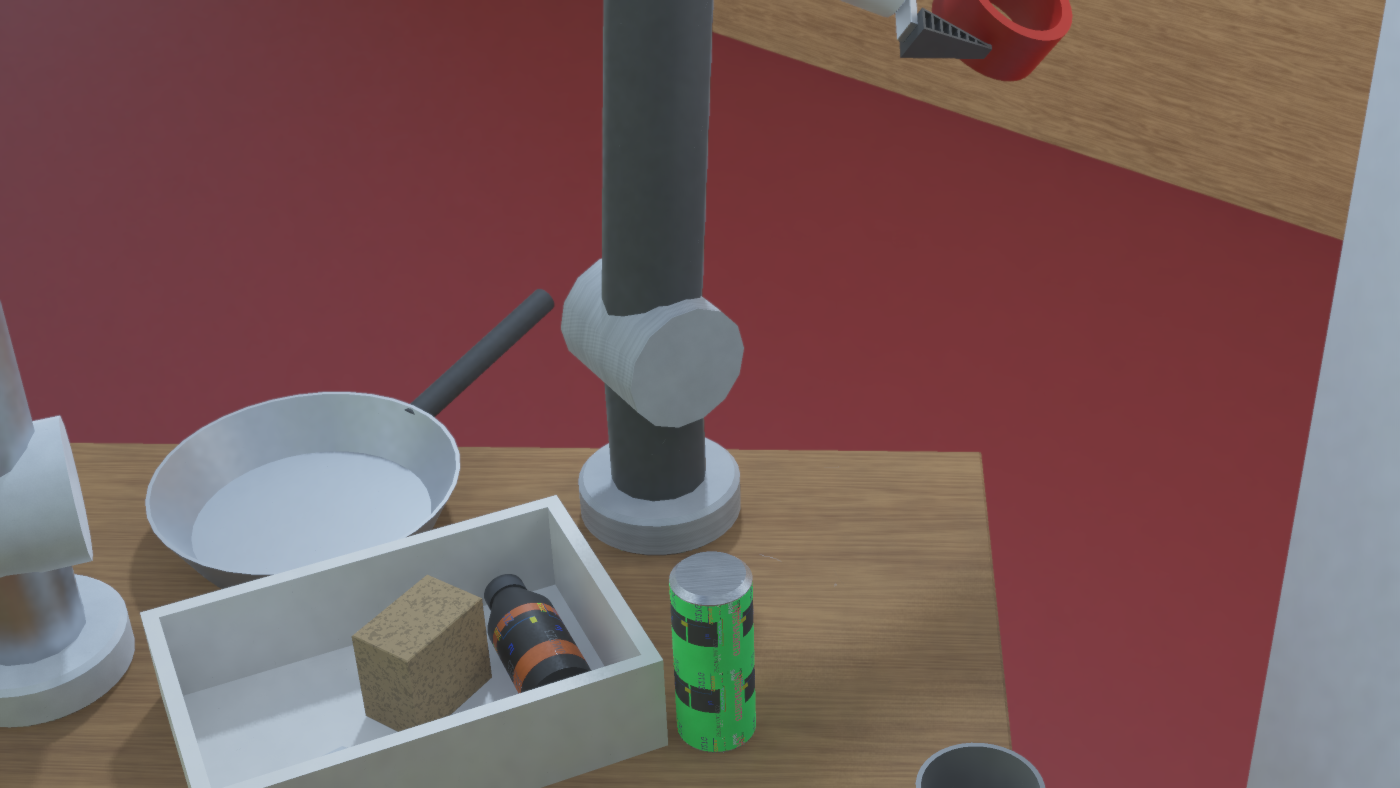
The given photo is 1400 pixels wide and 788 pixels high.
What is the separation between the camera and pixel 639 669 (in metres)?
1.193

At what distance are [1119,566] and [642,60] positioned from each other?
1740 millimetres

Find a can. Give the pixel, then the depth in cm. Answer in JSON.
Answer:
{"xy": [713, 651], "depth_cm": 117.7}

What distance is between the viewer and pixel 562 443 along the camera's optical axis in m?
3.079

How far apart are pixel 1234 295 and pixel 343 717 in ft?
8.190

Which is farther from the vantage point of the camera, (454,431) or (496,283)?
(496,283)

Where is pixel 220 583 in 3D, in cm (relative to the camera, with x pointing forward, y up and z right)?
(137.6, -14.0, -35.6)

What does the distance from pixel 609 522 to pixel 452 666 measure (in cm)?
20.1

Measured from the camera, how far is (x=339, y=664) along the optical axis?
1.313 m

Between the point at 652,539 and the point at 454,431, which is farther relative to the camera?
the point at 454,431

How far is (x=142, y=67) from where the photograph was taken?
4473mm

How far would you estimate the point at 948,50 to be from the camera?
53.28 inches

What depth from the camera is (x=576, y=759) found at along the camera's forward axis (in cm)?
121.0

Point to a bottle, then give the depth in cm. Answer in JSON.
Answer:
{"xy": [530, 636], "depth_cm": 125.6}

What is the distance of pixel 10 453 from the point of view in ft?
3.960

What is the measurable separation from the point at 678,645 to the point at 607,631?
0.308 feet

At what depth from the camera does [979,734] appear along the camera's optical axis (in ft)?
4.057

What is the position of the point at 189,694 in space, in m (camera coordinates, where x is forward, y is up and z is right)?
(1.292, -0.209, -0.355)

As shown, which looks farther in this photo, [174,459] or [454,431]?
[454,431]
